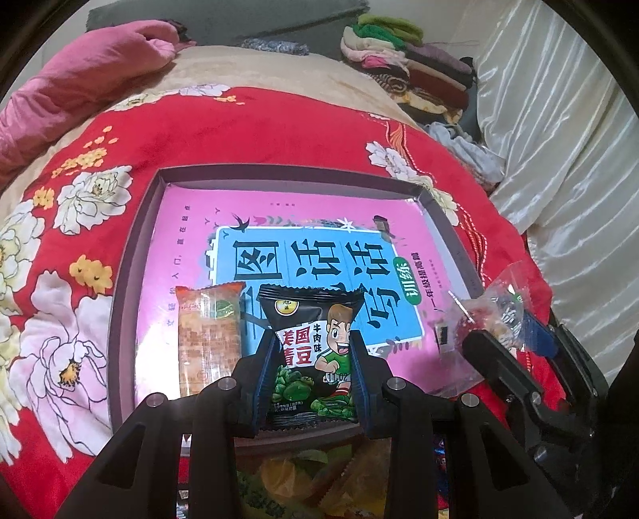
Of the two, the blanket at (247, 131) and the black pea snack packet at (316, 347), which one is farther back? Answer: The blanket.
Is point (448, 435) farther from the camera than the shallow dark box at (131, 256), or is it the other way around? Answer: The shallow dark box at (131, 256).
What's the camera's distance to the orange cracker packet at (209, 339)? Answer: 12.7 cm.
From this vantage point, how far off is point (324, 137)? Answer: 34.2 cm.
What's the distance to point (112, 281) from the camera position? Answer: 13.8 cm.
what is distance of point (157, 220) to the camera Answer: 18.0 cm.
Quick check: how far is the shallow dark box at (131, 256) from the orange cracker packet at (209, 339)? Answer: 9.1 cm.
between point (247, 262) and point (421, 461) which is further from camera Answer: Point (247, 262).
